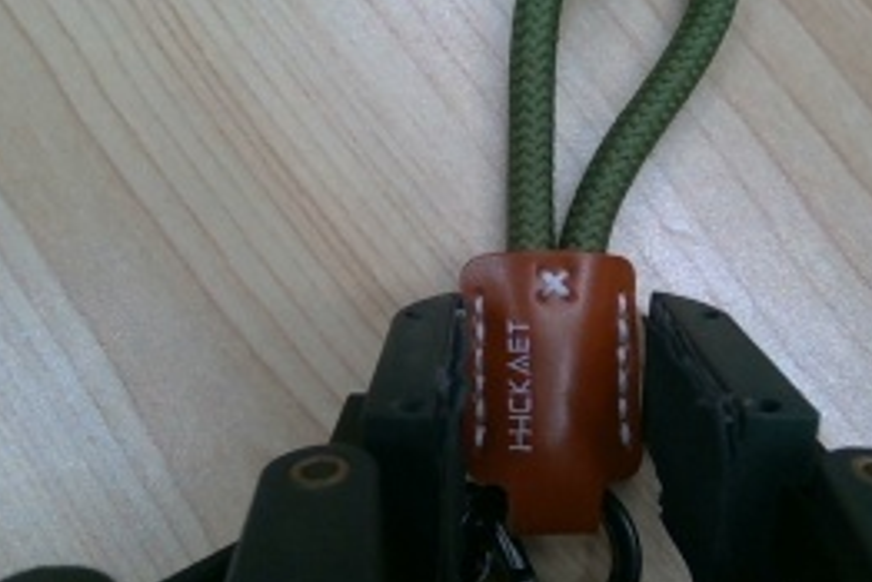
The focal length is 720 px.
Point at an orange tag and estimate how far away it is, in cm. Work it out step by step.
Location: (550, 430)
Edge pixels: (549, 254), (555, 533)
Size in pixels = sqrt((555 - 549)^2 + (533 - 254)^2) = 279 px
Real size: about 3.3 cm
Distance from the camera = focal length * real size / size in pixels = 720 * 3.3 / 279 = 8.5 cm
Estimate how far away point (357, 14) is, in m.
0.12
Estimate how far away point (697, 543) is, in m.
0.08
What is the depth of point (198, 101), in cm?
11.6
